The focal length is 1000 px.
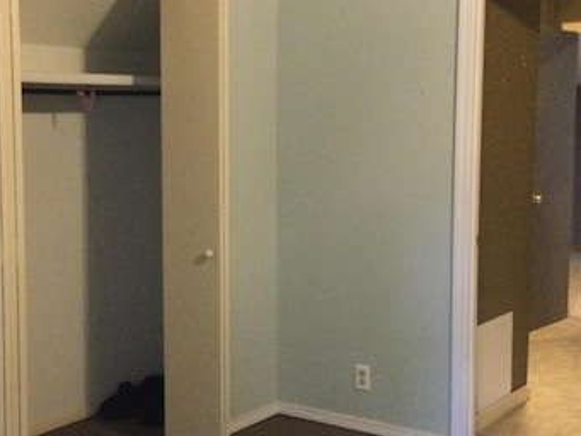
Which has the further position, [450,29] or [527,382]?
[527,382]

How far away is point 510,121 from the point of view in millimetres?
4647

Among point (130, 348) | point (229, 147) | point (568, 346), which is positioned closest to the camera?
point (229, 147)

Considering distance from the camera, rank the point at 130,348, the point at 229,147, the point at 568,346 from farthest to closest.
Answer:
the point at 568,346 > the point at 130,348 > the point at 229,147

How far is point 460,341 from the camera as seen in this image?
13.4 feet

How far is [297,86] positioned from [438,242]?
0.94 meters

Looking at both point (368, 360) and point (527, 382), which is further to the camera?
point (527, 382)

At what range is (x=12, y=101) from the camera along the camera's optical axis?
2.87 metres

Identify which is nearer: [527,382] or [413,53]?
[413,53]

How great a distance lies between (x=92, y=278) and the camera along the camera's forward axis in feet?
14.9

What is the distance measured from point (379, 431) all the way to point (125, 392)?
1.15m

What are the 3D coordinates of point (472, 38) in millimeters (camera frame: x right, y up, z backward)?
(705, 698, -3951)

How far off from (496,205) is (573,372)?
1412 mm

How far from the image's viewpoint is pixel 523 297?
16.2 ft

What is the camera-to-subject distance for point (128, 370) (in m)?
4.76

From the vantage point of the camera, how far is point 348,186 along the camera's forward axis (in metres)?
4.31

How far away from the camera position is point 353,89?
167 inches

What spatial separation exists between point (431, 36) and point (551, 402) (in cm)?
194

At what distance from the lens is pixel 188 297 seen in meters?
3.89

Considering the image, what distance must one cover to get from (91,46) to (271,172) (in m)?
0.97

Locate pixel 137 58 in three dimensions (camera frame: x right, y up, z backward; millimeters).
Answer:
(-714, 742, -4640)

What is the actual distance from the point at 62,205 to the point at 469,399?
1905mm

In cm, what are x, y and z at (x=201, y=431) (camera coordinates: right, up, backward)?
(-35, -84, -393)
